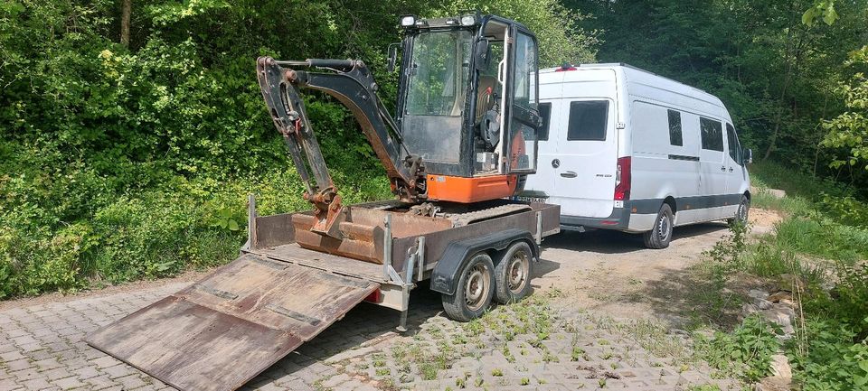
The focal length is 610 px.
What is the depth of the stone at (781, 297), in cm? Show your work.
Edges: (768, 299), (791, 293)
Physical size ~ 27.2 cm
Apparent size = sqrt((791 - 768)**2 + (299 - 293)**2) = 24 px
Depth = focal length * physical size / apparent size = 610 * 27.2 / 24 = 691.3 cm
